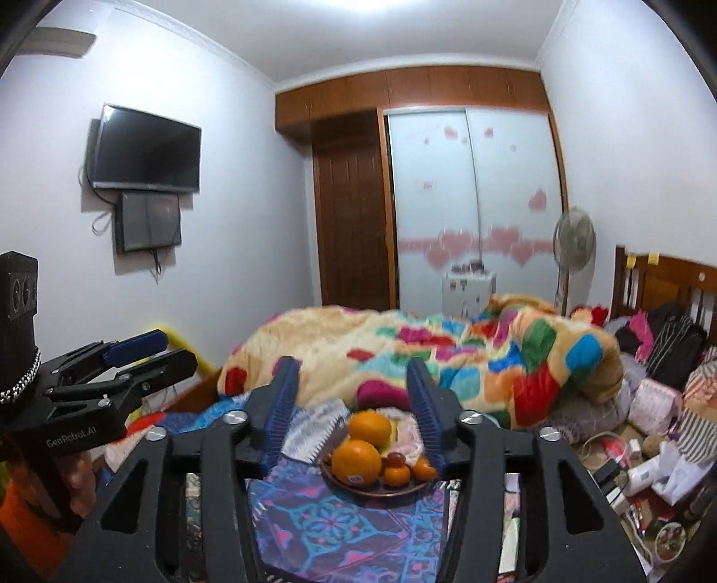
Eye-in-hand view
| deeper of the plate at [381, 491] and the spot at [412, 342] | The spot at [412, 342]. |
| the oranges at [357, 458] depth estimate | 310 mm. |
| Euclidean distance the spot at [577, 380] to the oranges at [357, 458] | 547 mm. |
| viewer distance to the spot at [577, 380] | 464 mm. |
| closer: the spot at [327, 519] or the spot at [252, 321] | The spot at [327, 519]. |
| the spot at [167, 317] distance from lens | 1301 mm. |
| camera depth of the spot at [505, 228] | 1892 mm. |
| lens-to-spot at [399, 84] distance | 1855 mm. |
